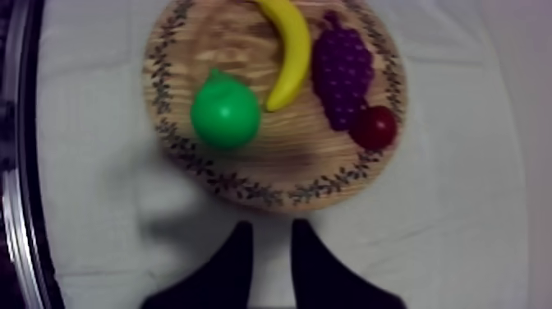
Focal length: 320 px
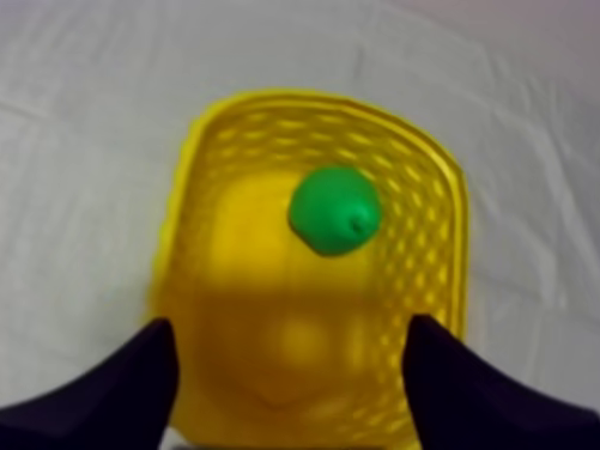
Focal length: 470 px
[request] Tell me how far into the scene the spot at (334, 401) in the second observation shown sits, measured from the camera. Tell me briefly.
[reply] Roughly 0.312 meters from the viewpoint.
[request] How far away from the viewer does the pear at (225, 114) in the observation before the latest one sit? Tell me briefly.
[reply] Roughly 0.262 meters from the viewpoint.
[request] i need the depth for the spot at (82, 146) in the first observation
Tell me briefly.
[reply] 0.278 meters or so.
